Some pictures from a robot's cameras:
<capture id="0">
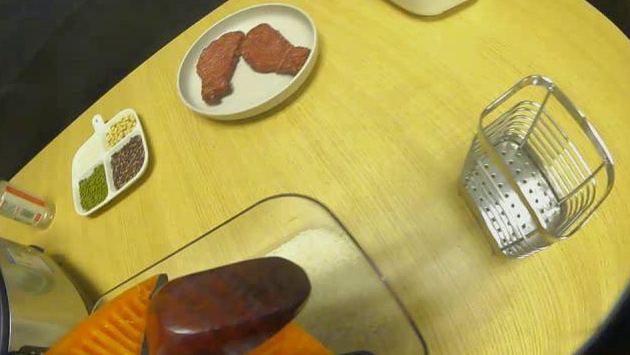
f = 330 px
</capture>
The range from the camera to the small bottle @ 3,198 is 12.1 in.
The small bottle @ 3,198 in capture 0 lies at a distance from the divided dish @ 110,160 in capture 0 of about 7.8 in.
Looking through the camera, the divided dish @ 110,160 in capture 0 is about 15.1 in away.
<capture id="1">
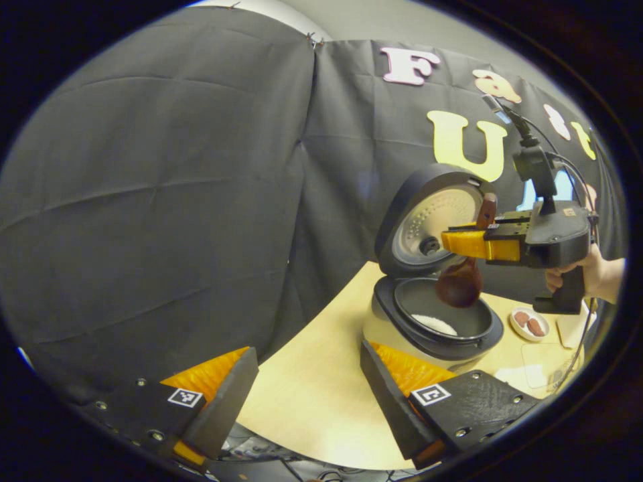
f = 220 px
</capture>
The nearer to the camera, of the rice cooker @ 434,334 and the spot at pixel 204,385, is the spot at pixel 204,385.
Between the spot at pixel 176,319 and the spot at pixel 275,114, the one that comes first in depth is the spot at pixel 176,319.
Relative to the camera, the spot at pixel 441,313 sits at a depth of 17.6 in.
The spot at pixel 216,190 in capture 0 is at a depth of 13.1 in.
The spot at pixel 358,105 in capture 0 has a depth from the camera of 12.7 in.
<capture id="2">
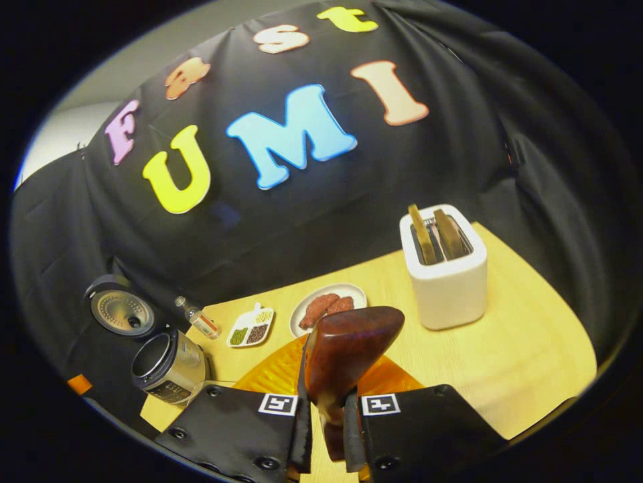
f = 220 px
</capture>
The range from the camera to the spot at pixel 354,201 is 24.9 in.
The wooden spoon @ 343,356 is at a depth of 2.4 in.
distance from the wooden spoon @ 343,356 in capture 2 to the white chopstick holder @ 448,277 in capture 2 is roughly 9.6 in
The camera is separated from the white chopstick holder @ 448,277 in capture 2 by 9.7 in.
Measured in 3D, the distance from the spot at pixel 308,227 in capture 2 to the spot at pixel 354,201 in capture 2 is 6.7 in.
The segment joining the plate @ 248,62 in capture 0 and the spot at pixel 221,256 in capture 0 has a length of 10.5 in.
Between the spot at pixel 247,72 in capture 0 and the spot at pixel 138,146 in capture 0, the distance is 7.3 in.
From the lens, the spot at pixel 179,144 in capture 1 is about 18.7 in away.
